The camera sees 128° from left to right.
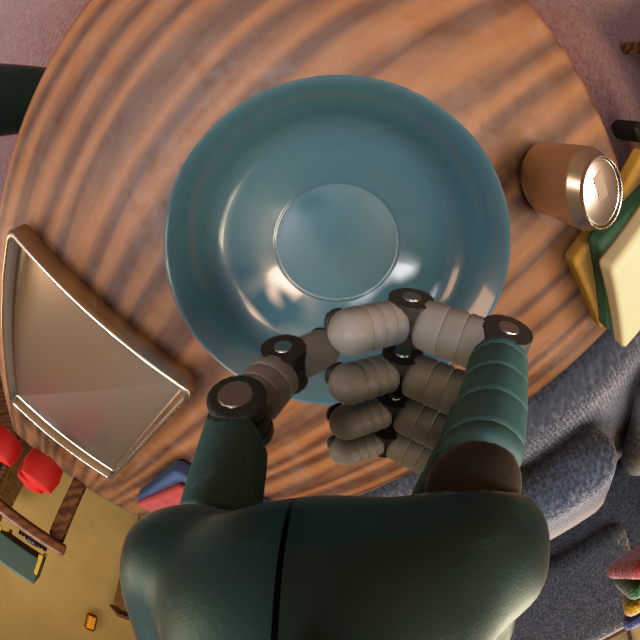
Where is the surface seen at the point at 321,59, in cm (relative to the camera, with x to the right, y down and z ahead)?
(0.1, -21.6, 16.7)

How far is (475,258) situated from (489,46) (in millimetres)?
217

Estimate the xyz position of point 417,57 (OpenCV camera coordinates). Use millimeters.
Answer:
(84, -225, 162)

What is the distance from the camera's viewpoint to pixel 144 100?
0.573 feet

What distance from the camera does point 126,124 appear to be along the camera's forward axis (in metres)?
0.184

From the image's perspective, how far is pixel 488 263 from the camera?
0.199 meters

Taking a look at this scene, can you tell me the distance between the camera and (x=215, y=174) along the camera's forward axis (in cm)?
17.9

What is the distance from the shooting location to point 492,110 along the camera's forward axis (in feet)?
0.591

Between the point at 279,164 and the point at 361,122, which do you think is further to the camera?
the point at 279,164

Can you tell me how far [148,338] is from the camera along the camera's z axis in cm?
30.8

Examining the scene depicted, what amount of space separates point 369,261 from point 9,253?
0.465m

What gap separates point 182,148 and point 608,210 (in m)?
0.378

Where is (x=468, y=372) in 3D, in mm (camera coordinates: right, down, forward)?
(39, 14, 67)

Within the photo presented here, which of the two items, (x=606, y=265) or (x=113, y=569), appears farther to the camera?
(x=113, y=569)

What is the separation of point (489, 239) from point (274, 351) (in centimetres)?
18.3

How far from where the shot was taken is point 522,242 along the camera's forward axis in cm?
24.7

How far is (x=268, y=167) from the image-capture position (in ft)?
0.657

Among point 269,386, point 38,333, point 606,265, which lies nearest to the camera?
point 269,386

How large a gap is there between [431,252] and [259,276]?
15.7 cm

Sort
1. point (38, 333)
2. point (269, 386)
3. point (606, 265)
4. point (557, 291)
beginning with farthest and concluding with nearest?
1. point (38, 333)
2. point (557, 291)
3. point (606, 265)
4. point (269, 386)

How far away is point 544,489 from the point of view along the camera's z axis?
1.014ft

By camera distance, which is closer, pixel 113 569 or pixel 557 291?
pixel 557 291

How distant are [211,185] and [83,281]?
23.4 centimetres
